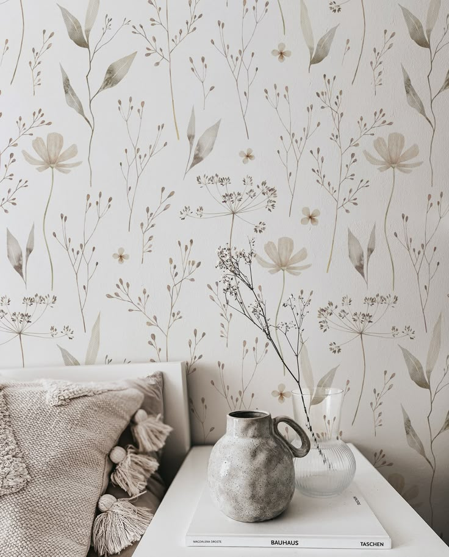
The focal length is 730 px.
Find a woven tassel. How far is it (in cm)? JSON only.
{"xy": [132, 469], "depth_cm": 107.8}
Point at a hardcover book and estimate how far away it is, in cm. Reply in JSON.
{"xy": [293, 526], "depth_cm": 93.1}
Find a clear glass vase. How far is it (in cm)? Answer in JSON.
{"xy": [329, 448], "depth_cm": 101.3}
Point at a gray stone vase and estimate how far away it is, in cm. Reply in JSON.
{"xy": [254, 467], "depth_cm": 92.8}
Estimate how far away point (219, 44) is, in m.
1.238
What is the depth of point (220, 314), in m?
1.249
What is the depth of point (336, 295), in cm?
123.6
